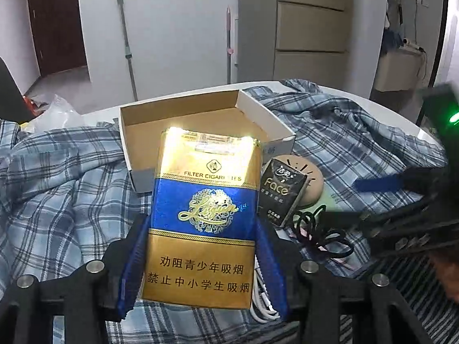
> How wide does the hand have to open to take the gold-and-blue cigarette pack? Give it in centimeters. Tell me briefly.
Maybe 4.7 cm.
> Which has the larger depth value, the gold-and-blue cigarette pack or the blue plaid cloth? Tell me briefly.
Farther: the blue plaid cloth
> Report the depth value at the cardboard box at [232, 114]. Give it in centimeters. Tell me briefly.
Roughly 47.7 cm.
